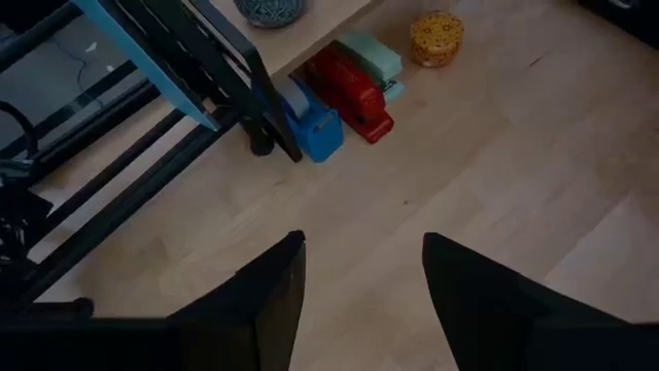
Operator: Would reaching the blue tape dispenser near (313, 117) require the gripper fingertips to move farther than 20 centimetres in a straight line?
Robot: yes
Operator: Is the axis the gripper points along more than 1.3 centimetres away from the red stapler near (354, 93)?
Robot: yes
